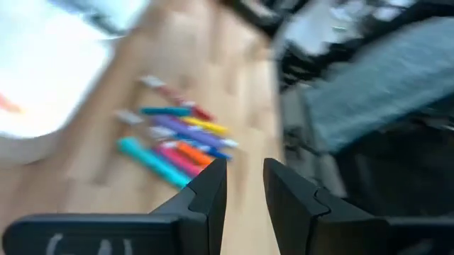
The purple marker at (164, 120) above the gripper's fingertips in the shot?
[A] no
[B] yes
[B] yes

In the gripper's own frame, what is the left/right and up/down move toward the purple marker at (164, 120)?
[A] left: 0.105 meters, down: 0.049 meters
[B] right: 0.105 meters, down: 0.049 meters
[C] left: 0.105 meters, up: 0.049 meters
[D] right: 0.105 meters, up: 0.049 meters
[A] left: 0.105 meters, down: 0.049 meters

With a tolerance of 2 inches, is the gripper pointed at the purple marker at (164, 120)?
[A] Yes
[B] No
[B] No

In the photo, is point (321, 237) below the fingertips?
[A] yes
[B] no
[A] yes

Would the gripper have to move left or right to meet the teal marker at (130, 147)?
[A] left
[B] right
[A] left

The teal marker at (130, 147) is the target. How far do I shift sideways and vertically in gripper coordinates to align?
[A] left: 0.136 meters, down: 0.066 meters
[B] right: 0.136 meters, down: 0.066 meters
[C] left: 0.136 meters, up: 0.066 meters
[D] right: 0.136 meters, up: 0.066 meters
[A] left: 0.136 meters, down: 0.066 meters

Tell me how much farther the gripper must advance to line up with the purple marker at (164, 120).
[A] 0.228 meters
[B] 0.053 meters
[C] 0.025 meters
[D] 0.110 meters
[A] 0.228 meters

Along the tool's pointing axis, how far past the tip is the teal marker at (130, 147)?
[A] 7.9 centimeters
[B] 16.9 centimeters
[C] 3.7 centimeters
[B] 16.9 centimeters

